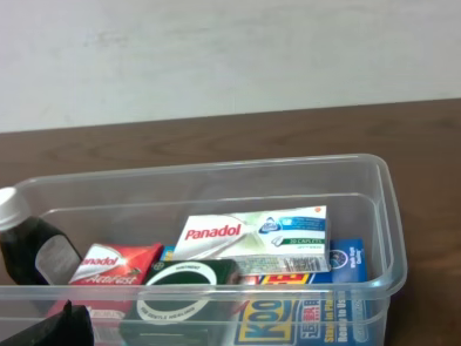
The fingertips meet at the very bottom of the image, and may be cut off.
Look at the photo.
Input: Does the end effector need a leftward or rightward shift to align with the white cap?
Output: left
Input: What's the remaining forward stroke to the blue box seen at (273, 343), in centimeters? Just the number.
Output: 10
Input: Looking at the image, how far left or right of the fingertips is the container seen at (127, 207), in centimeters? Just the number. Positive means right.
Output: -14
Input: What left-right shift would put the TCP in line with the bottle, in centimeters? Just the number. Positive means right.
Output: -19
Input: How far does the TCP still need to travel forward to reach the level of the white cap, in centimeters? Just the number.
Output: 18
Input: Would the gripper still be short of the bottle after advancing 10 cm in the direction it points? True or false?
Output: true
